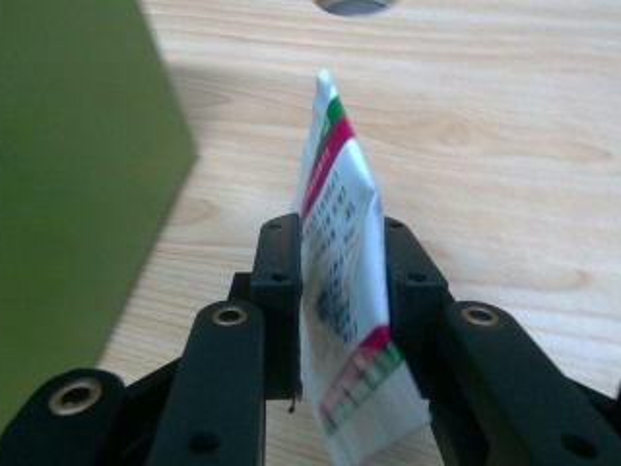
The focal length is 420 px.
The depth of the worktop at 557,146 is 17.7 centimetres.
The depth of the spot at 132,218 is 14.2 centimetres.
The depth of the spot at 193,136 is 17.7 centimetres.
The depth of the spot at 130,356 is 13.7 centimetres.
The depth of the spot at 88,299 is 12.5 centimetres.
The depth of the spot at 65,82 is 10.2 centimetres.
